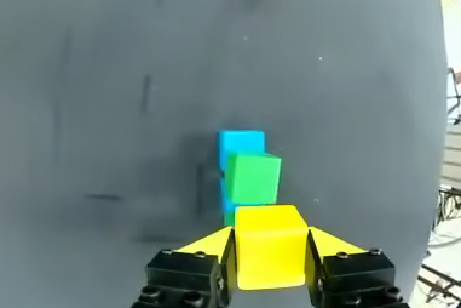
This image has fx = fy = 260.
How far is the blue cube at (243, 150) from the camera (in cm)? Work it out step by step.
Actual size ≈ 3.3 cm
Edge pixels: (219, 150), (264, 150)
Apparent size = 264 - 219 = 45 px
Distance = focal length × actual size / apparent size = 260 × 3.3 / 45 = 19.1 cm
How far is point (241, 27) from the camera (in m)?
0.208
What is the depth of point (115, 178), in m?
0.179
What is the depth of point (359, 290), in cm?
6.0
